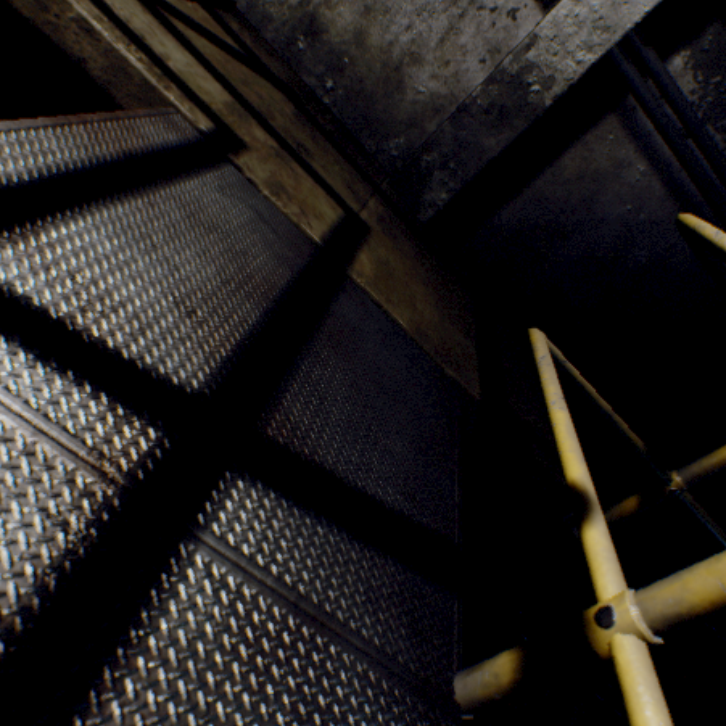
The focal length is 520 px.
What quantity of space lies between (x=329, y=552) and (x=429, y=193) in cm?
202

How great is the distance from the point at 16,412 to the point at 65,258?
10.9 inches

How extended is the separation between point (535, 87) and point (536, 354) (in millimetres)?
1449

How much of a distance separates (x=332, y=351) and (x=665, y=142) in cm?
203

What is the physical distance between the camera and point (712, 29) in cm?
209

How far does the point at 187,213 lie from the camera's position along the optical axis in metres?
1.06

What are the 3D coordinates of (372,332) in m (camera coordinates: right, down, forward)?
(0.03, -0.08, 1.34)

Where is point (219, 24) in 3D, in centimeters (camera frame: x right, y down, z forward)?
(-53, -127, 202)

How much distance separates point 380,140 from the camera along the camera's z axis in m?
2.56

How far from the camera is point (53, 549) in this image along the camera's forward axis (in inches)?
20.2

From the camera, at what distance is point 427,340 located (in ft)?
5.07

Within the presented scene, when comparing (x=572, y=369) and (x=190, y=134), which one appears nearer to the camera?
(x=190, y=134)

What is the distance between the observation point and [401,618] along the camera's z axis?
0.77 metres

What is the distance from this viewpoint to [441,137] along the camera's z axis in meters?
2.30

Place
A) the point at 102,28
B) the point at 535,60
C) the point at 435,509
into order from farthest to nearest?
the point at 535,60 > the point at 102,28 > the point at 435,509

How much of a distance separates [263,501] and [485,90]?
2.09 meters

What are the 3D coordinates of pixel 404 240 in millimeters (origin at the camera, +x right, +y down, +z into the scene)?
(175, -487, 2057)

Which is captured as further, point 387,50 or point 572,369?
point 387,50

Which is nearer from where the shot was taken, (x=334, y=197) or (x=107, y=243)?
(x=107, y=243)

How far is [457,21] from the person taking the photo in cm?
227

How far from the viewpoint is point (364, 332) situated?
130cm

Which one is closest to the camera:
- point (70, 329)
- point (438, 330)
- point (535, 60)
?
point (70, 329)

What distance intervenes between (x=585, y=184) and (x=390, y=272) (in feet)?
4.61
